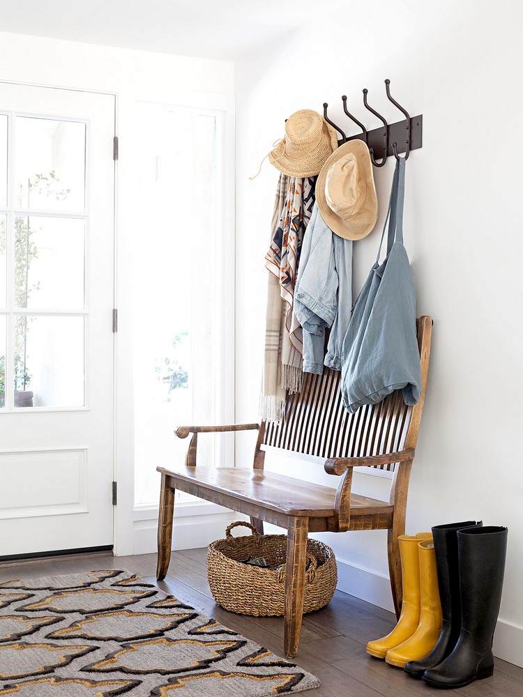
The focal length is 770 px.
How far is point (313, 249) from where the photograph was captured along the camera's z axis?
2939mm

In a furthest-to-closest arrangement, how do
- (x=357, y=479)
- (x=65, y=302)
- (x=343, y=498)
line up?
(x=65, y=302), (x=357, y=479), (x=343, y=498)

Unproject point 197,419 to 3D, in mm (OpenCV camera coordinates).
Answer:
(-319, 358, 3861)

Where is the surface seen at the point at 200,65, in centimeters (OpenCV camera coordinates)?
(-30, -142, 385)

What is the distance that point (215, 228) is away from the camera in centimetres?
392

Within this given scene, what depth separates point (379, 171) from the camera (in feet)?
9.53

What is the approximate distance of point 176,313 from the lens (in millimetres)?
3840

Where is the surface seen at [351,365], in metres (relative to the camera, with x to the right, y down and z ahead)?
(0.31, 0.06, 2.62)

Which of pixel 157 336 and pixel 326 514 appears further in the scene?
pixel 157 336

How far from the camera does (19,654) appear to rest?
90.0 inches

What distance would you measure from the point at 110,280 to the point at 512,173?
79.0 inches

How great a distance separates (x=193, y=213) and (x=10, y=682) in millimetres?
2419

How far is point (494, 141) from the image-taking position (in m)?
2.37

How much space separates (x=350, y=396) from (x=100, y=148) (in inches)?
72.9

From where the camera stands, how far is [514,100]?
2.30 m

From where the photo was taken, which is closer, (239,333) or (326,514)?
(326,514)

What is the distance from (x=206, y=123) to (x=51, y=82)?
0.78 metres

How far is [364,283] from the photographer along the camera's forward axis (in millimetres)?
2938

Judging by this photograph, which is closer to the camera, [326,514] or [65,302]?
[326,514]

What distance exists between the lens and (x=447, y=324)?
2.55 metres

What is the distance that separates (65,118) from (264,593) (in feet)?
7.62

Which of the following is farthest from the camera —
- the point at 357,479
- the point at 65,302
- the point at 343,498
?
the point at 65,302

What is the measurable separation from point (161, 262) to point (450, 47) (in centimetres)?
178
